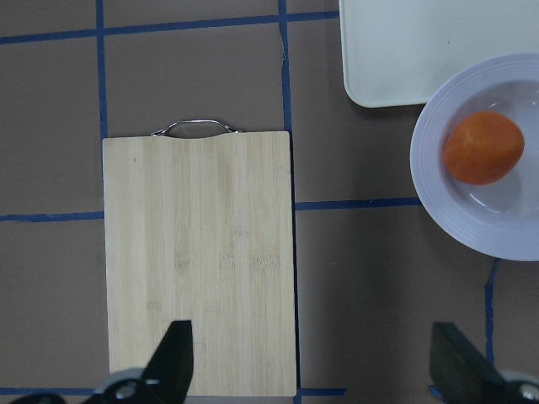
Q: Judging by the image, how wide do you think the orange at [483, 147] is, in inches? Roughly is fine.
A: 3
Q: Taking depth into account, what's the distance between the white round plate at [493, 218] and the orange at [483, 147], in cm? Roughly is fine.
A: 11
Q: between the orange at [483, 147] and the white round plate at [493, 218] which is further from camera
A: white round plate
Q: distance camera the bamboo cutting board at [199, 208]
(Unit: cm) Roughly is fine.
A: 51
